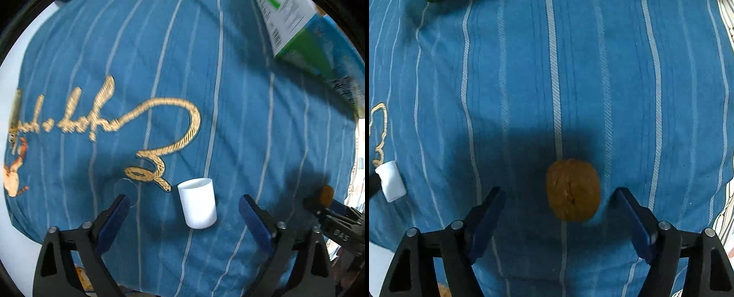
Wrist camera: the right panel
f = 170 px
The depth of the blue bedspread located at (589, 65) is 93 mm.
The depth of the point at (656, 96) is 90 mm.
The depth of the brown walnut located at (572, 190) is 83 mm.
The depth of the point at (499, 36) is 97 mm.
The depth of the point at (650, 217) is 71 mm.
The depth of the point at (532, 138) is 109 mm.
Of the point at (606, 35) and the point at (441, 91), the one farther from the camera is the point at (441, 91).
The distance from the brown walnut located at (572, 190) to the blue bedspread located at (589, 65) is 72 mm.
